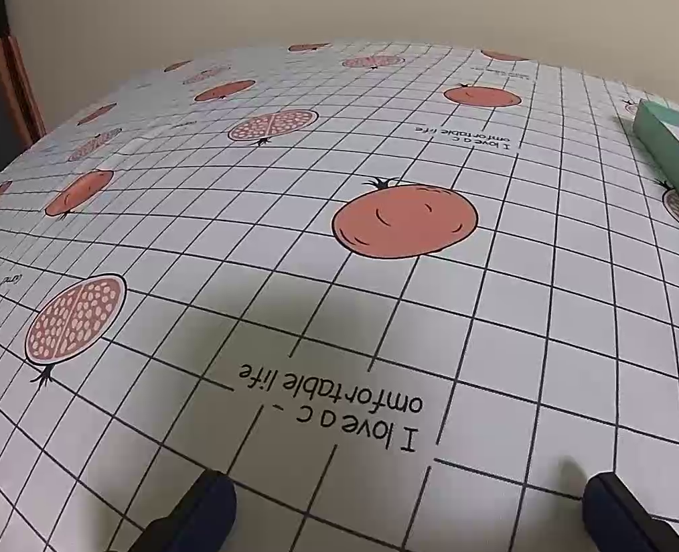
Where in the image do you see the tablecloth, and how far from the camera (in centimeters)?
[543, 273], 16.1 centimeters

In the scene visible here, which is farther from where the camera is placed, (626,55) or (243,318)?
(626,55)

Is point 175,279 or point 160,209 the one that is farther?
point 160,209

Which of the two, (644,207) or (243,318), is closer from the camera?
(243,318)

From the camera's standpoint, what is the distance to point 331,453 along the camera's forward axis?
11.7 cm

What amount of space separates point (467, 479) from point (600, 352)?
7.3 cm

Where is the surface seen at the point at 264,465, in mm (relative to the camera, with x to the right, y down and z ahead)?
(-25, 57, 116)

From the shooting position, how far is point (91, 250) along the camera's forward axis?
0.751 feet

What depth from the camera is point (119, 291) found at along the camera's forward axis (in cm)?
19.2

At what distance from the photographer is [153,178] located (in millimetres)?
287

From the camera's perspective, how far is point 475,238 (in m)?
0.183

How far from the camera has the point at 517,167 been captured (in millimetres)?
231

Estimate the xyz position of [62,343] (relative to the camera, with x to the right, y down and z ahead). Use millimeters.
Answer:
(-142, 25, 173)

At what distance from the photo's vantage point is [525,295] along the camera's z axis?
0.153m

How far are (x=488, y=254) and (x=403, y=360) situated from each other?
68mm

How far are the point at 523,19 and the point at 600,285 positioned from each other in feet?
1.648

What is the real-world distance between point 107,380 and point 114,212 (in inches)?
6.00

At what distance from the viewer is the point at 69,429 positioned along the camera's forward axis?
0.444ft
